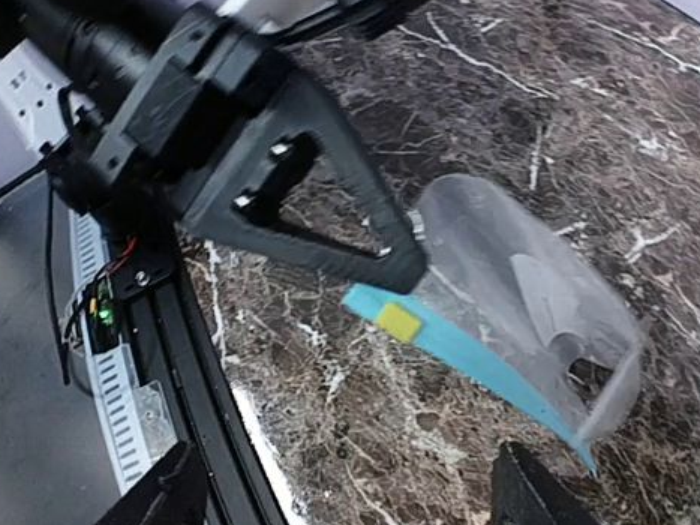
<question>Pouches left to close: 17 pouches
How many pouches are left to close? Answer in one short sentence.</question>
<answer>There are 17 pouches left to close.</answer>
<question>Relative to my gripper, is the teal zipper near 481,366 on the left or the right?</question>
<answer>In this image, the teal zipper near 481,366 sits on the gripper's right.</answer>
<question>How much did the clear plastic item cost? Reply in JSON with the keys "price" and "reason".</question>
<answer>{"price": null, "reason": "The price can't be told from the photo."}</answer>
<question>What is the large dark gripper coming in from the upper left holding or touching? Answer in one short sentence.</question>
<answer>It appears to be gripping the edge of a see-through plastic pouch near its blue strip.</answer>
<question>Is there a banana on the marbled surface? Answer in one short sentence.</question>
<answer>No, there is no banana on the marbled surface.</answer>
